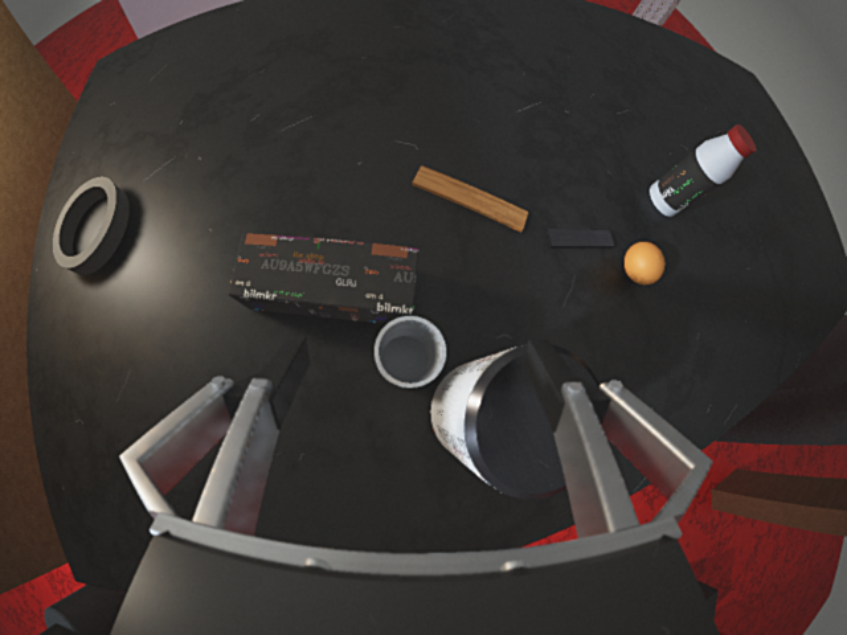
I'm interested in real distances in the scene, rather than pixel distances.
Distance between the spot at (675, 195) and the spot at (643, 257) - 110 mm
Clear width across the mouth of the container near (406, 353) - 37 mm
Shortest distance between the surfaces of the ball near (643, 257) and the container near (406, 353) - 193 mm
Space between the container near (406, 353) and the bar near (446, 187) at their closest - 119 mm
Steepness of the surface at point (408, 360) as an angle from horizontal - 0 degrees
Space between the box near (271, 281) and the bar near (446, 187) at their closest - 71 mm
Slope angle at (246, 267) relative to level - 0 degrees
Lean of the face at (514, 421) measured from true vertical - 90 degrees
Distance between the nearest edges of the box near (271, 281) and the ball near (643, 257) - 192 mm
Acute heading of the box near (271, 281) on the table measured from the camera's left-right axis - 5 degrees
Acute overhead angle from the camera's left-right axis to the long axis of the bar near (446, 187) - 22 degrees
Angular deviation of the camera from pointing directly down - 14 degrees
